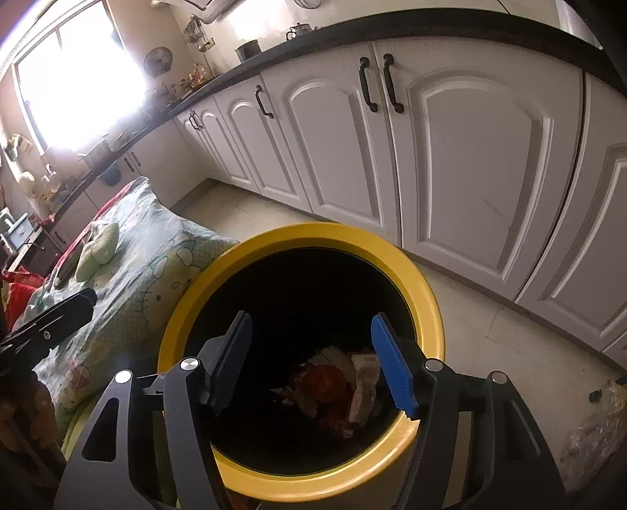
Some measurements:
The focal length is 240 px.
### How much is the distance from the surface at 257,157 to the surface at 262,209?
37.4 cm.

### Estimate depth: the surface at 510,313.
51.9 cm.

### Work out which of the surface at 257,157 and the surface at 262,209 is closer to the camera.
The surface at 257,157.

